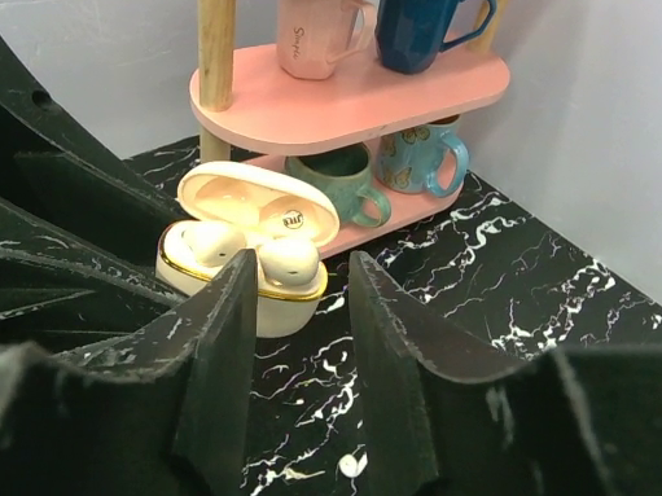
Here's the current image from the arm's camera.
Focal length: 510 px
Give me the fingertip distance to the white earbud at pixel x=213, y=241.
2.6 cm.

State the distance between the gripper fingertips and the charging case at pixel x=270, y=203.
2.4 cm.

